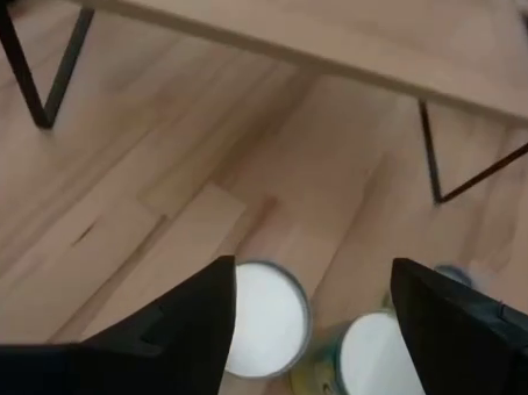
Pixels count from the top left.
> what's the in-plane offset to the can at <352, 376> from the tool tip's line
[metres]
0.027 to the right; 0.107 down
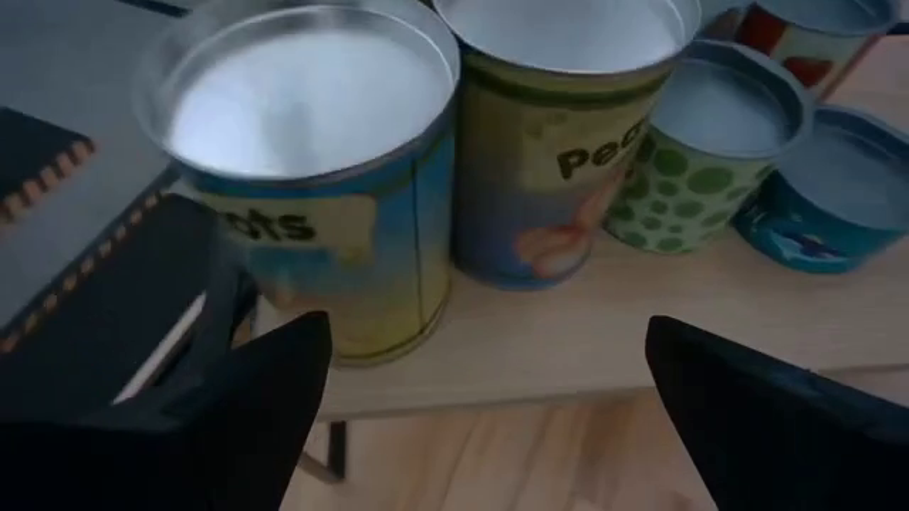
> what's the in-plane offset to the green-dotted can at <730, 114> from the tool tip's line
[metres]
0.088 to the right; 0.049 up
